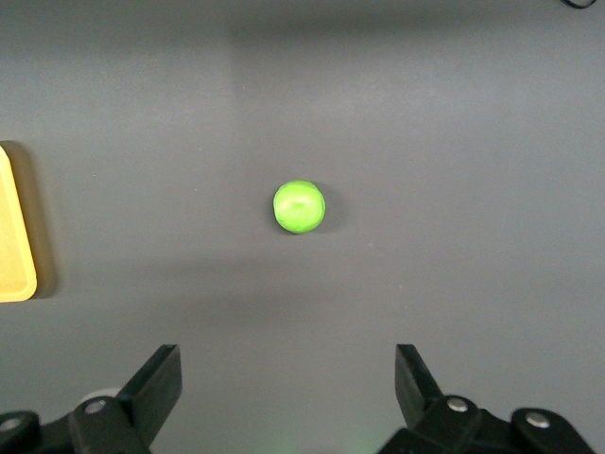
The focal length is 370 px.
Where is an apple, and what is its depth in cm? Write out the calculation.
Position in the image: (299, 205)
Endpoints: (299, 180), (299, 234)
Span in the image = 234 - 180 = 54 px
Actual span: about 7.8 cm
Depth = focal length * actual span / span in the image = 370 * 7.8 / 54 = 53.4 cm
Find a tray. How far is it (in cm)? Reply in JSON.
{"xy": [14, 236], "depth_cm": 60.4}
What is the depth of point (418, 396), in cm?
11.7
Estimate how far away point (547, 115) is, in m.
0.55
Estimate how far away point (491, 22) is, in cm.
52.1
